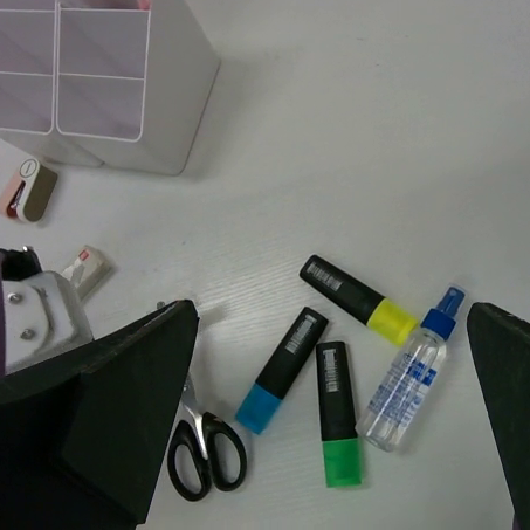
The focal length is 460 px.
Tool tip moves 0.06 metres along its heading. Still short of the highlighter seen at 365,304 afterwards? Answer in JSON.
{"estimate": true}
What's the lateral misalignment of the scissors seen at 197,431 relative to the jaws (m)? Answer in JSON. Count left as positive.
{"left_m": 0.104}
What's the lateral misalignment of the highlighter seen at 365,304 relative to the jaws (m)? Answer in JSON. Count left as positive.
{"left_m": -0.027}
